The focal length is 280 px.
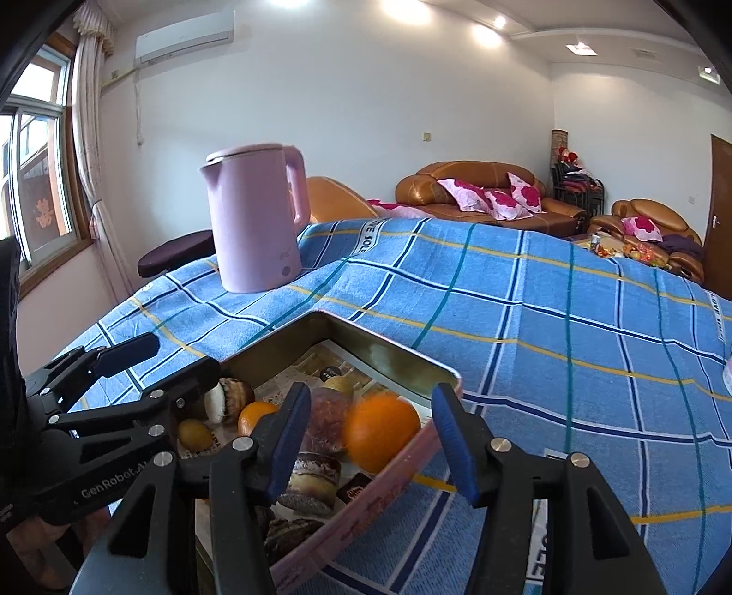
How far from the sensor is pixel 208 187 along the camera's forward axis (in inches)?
13.42

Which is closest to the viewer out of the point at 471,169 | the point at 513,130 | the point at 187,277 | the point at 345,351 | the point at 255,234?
the point at 345,351

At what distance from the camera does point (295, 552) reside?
0.258 ft

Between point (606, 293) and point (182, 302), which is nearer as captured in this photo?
point (606, 293)

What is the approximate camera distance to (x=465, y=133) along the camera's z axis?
254.3 centimetres

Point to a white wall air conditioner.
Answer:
(183, 36)

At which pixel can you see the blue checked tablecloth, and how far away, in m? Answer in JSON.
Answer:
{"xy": [527, 320], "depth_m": 0.276}

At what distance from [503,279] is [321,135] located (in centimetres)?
222.0

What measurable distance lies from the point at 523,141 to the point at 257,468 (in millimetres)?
4095

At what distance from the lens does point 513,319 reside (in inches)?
11.05

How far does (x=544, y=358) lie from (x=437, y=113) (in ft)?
9.488

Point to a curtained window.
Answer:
[38,181]

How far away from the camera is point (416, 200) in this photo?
89.91 inches

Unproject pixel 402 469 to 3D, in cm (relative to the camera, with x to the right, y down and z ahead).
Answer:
(1.9, 8.8, 12.5)

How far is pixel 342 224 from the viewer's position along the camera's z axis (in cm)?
48.8

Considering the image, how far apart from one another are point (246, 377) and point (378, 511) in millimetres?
151

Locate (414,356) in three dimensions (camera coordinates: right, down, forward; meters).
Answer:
(0.033, 0.041, 0.190)

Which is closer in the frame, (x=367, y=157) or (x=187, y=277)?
(x=187, y=277)

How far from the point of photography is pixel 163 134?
1.461 meters

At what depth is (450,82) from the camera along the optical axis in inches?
87.87
